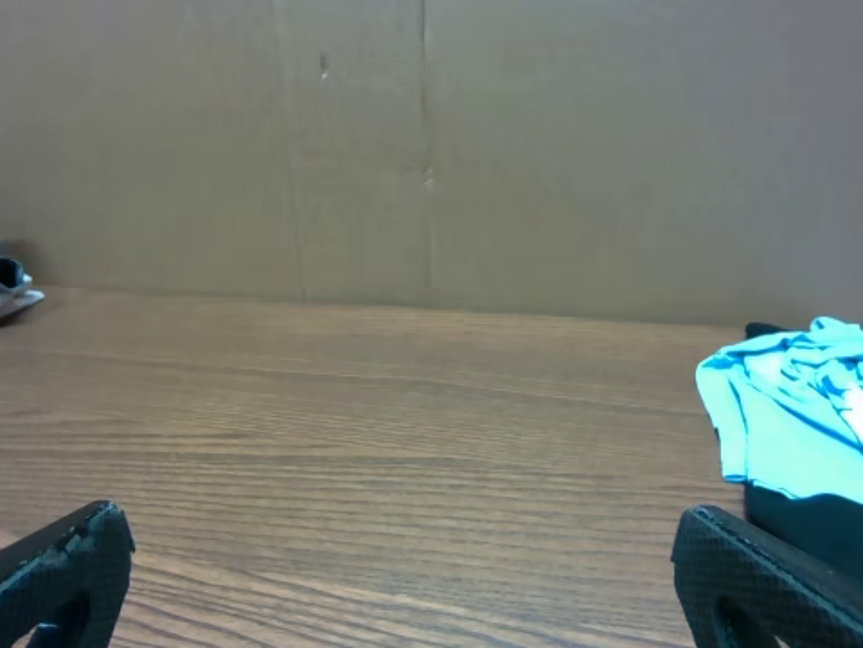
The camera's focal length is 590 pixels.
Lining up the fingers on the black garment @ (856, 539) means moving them 24.1 cm to the right and 16.1 cm down.
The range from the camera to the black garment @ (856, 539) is 30.7 cm.
